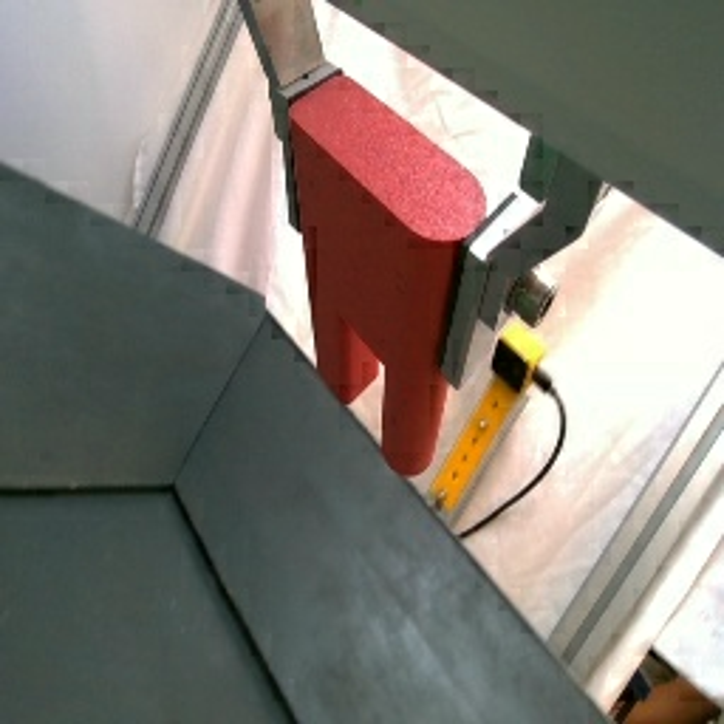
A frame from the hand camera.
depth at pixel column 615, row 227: 0.504m
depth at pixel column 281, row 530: 0.461m
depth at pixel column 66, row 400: 0.400m
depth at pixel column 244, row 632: 0.417m
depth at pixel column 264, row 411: 0.542m
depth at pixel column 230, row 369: 0.571m
